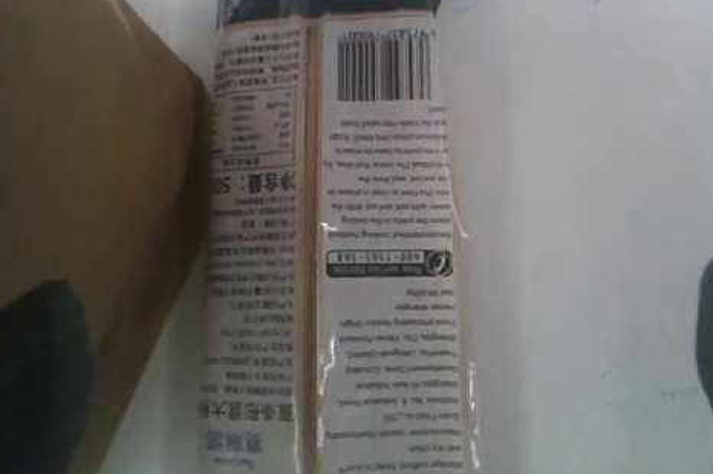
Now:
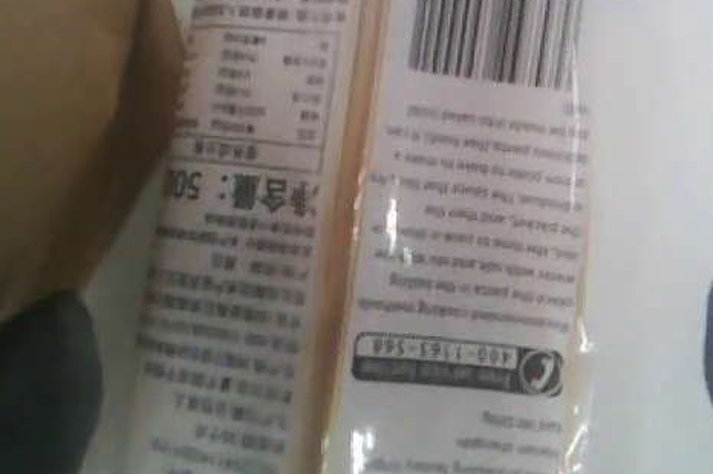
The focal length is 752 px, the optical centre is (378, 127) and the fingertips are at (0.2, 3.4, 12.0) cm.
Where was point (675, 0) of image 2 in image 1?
[511, 38]
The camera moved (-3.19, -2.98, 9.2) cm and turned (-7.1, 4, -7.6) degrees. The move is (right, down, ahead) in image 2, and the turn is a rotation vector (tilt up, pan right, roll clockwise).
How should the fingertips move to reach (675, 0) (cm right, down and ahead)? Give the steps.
Match in image 1: (511, 38)
Lens distortion: small
Without the rotation = (511, 38) rotated by (7.1, -4, 7.6) degrees = (477, -41)
Shift in x = 477 - 675 = -198 px
Pixels from centre = 477 - 378 = 99 px
Depth = (focal length * move right - pixels from centre * move ahead) / shift = (752 * (-3.19) - 99 * 9.2) / (-198) = (-2398.88 - 910.8) / (-198) = -3309.68 / (-198) = 16.7 cm
Right of the camera = (x - centre x) * depth / focal length = (675 - 378) * 16.7 / 752 = 6.6 cm
Down from the camera = (y - centre y) * depth / focal length = (0 - 127) * 16.7 / 752 = -2.8 cm
From the fingertips = (right, down, depth) - fingertips = (6.6, -2.8, 16.7) - (0.2, 3.4, 12.0) = (6.4, -6.2, 4.7) cm
Between the fingers? no
